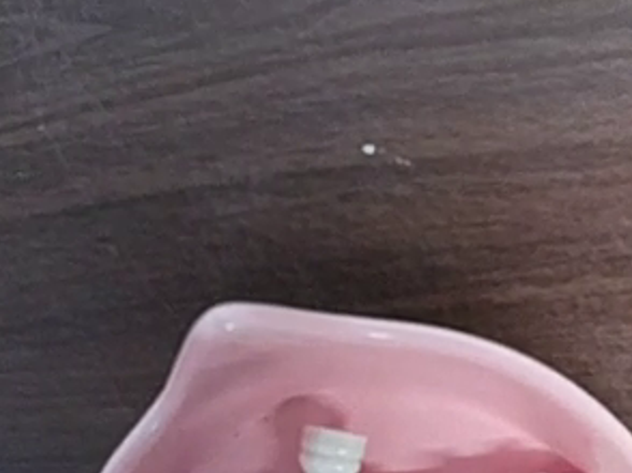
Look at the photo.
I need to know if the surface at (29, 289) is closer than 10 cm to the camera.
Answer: No.
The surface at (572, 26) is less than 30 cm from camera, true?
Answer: Yes.
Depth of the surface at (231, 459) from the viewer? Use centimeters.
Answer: 15.1 cm.
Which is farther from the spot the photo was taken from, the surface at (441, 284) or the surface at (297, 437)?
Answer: The surface at (441, 284).
